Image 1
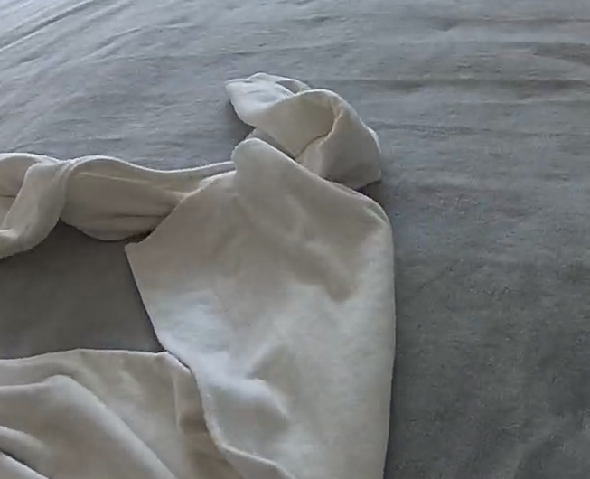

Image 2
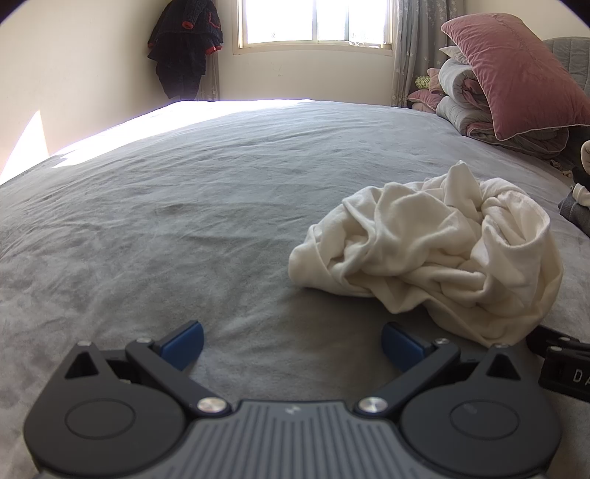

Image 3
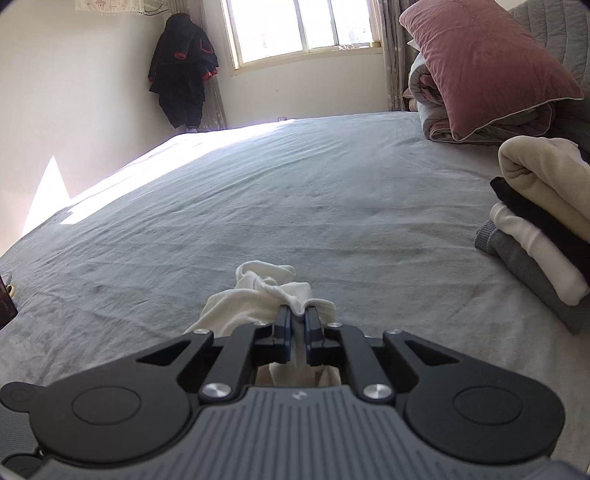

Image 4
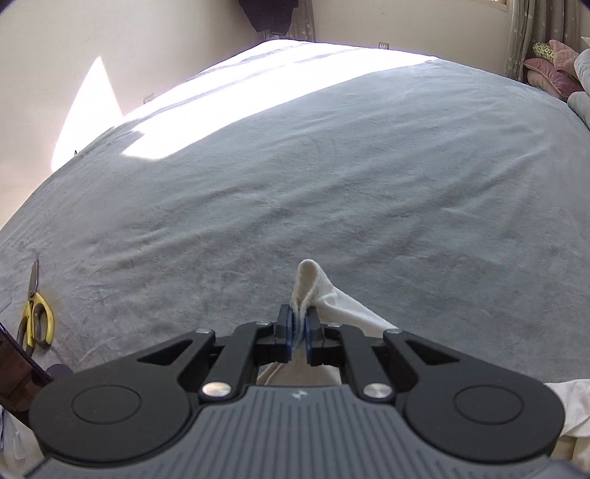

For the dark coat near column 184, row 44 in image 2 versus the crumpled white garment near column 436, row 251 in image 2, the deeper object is the dark coat.
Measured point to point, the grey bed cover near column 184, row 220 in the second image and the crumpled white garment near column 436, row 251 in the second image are 0.212 meters apart.
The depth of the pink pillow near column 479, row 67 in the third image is 0.452 meters.
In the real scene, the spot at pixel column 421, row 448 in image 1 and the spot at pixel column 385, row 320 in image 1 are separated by 0.038 meters, point to point.
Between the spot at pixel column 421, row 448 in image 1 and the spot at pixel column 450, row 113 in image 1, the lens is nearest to the spot at pixel column 421, row 448 in image 1.
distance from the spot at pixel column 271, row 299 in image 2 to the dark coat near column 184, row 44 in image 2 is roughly 2.476 meters
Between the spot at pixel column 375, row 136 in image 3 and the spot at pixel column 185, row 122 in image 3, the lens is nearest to the spot at pixel column 375, row 136 in image 3.
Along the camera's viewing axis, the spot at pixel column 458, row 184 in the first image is 0.293 meters out.
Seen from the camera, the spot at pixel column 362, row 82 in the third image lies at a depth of 2.021 meters.
